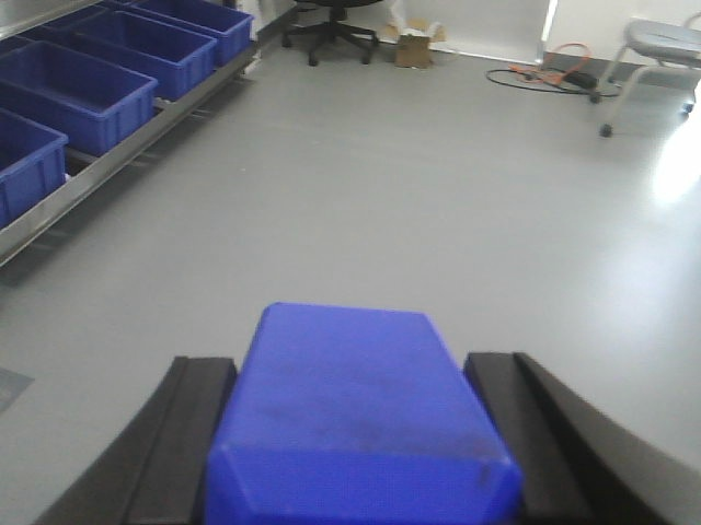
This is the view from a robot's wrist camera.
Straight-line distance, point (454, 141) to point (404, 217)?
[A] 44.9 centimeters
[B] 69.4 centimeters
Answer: [B]
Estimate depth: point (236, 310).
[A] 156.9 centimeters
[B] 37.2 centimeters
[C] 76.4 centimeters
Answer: [A]
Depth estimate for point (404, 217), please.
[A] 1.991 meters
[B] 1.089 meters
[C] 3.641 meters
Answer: [A]
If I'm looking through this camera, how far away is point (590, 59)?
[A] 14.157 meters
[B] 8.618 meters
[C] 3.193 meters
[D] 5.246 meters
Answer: [C]
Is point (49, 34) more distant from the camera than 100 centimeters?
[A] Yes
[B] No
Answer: [A]
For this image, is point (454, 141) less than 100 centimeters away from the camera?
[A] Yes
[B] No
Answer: [B]
